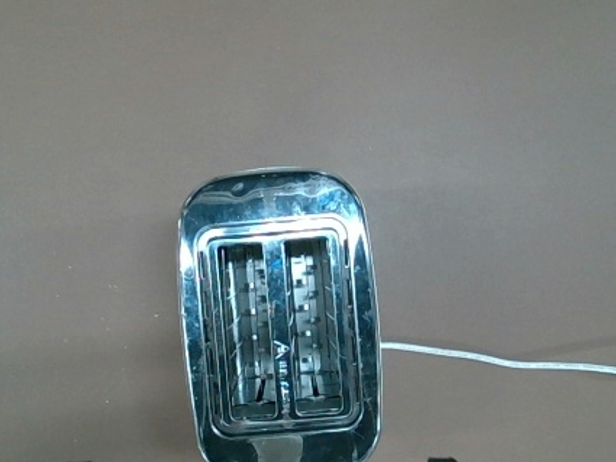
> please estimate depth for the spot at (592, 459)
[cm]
The depth is 61.6 cm.
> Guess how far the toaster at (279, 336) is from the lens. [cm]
Estimated at 44.0 cm.
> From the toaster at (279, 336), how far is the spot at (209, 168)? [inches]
Estimated: 9.9 in.
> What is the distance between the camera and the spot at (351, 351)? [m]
Roughly 0.443 m from the viewpoint.
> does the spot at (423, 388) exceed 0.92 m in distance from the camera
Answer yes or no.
no
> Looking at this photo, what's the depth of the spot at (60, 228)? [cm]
It's roughly 61.5 cm from the lens.
